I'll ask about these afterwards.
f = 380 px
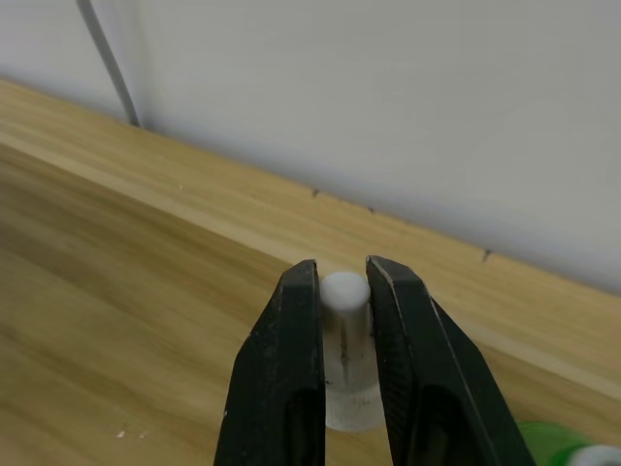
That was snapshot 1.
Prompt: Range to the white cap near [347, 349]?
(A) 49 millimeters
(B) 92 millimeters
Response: B

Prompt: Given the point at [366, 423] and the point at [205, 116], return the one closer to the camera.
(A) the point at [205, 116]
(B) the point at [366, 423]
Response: B

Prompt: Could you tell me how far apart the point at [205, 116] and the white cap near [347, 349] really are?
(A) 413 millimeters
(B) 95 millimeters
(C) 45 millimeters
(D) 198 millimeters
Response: D

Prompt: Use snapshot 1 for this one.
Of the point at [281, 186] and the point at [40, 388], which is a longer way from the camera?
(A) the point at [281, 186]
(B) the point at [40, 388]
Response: A

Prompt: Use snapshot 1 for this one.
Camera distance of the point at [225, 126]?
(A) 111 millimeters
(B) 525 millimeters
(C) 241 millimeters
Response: C

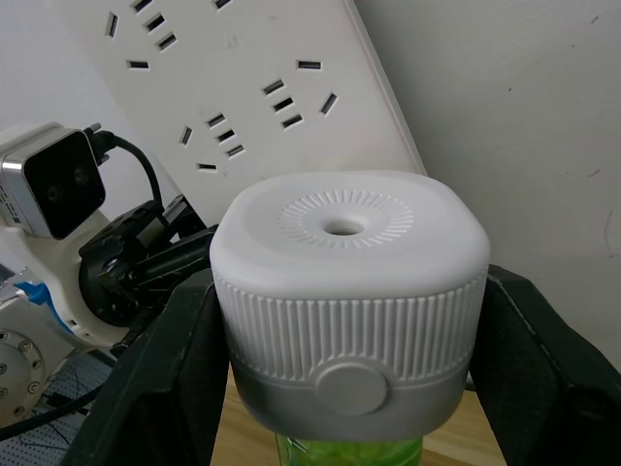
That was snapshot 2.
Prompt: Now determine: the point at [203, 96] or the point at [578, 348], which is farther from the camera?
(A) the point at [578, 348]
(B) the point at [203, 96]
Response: B

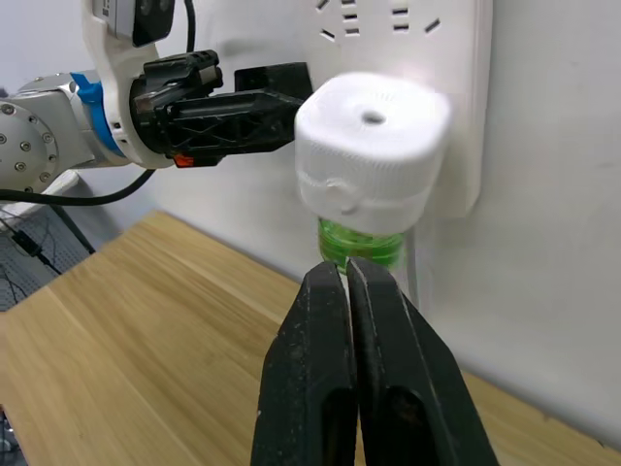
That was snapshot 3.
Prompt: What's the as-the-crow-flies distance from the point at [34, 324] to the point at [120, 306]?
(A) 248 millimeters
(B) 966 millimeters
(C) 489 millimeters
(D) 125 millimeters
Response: D

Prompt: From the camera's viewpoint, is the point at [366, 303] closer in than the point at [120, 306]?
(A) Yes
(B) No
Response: A

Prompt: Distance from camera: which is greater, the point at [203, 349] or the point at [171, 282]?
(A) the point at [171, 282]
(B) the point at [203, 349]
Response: A

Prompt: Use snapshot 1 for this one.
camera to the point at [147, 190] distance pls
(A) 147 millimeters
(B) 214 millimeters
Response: B

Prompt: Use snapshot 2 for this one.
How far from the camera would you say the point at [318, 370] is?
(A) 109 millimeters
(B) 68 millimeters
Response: B

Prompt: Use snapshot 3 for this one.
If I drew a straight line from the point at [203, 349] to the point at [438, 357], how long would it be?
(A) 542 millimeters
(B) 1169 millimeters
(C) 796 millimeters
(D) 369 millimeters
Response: D

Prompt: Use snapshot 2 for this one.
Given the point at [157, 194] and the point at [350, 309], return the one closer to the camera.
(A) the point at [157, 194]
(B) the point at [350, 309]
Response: B

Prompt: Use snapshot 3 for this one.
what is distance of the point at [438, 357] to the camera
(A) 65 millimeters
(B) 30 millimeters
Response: A

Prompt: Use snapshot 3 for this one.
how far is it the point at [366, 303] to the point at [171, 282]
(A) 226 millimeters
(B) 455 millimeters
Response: B

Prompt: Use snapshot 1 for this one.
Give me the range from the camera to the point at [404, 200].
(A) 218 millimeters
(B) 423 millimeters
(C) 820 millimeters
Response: A

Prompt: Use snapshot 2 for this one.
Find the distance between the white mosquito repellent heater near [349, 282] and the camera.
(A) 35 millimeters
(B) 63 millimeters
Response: B

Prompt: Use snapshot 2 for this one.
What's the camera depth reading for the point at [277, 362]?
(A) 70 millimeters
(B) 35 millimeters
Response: A

